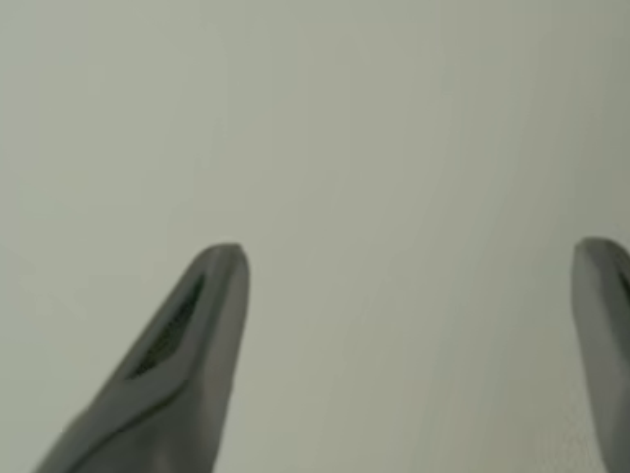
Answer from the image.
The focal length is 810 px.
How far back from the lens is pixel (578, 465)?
14.8 inches.

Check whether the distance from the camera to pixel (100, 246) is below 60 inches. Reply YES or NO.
YES.

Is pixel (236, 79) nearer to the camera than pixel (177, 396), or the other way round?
Pixel (177, 396).

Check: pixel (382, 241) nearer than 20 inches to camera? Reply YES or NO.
NO.

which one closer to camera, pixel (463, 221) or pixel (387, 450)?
Pixel (463, 221).

